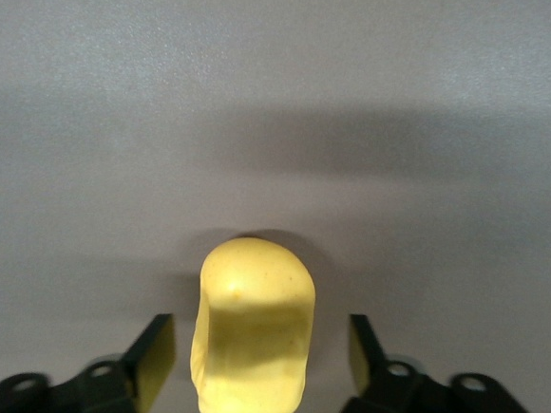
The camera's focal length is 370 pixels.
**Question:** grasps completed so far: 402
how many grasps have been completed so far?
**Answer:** 402 grasps

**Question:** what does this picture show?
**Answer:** a rounded yellow object sits on a plain grey surface between two dark gripper fingers.

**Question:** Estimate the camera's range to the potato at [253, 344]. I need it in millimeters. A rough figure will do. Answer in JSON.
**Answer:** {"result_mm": 155}

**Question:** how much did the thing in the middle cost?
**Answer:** can't tell from a photo

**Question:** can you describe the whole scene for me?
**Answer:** the view looks onto a smooth, mostly bare grey surface with soft shadows across it. a smooth yellow, oblong object lies at the bottom centre with a shadow over part of it, and a black gripper finger with a yellowish inner face sits on either side.

